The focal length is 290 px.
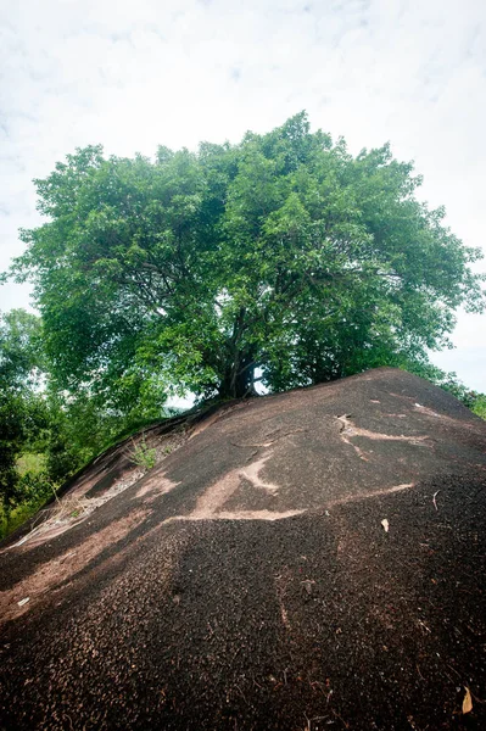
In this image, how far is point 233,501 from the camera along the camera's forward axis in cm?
294

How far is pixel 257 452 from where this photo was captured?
13.1ft

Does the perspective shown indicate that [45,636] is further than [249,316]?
No

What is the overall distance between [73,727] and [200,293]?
909cm

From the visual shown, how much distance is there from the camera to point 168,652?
1571 mm

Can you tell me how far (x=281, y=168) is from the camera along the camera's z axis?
10203mm

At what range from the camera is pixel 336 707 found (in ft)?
4.31

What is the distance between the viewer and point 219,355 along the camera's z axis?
11164 mm

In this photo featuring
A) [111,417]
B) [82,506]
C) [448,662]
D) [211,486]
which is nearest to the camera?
[448,662]

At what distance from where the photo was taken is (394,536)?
2.16 metres

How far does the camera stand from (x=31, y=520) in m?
5.91

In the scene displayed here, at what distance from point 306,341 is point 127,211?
7495 mm

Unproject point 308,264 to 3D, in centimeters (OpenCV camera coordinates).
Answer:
(174, -266, 777)

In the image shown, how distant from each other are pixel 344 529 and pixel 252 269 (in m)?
7.49

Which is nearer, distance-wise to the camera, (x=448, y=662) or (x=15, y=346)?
(x=448, y=662)

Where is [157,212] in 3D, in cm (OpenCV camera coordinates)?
(-246, -441, 847)

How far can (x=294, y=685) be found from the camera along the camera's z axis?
4.62 feet

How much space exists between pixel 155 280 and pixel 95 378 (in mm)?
4309

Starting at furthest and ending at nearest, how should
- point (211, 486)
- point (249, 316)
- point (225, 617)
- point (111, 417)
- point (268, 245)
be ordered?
point (111, 417) > point (249, 316) > point (268, 245) > point (211, 486) > point (225, 617)

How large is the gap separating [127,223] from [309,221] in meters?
5.14

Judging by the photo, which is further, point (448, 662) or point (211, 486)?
point (211, 486)

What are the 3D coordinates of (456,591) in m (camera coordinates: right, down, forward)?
(1.24, 1.31, 1.70)

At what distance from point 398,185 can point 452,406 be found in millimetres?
8843
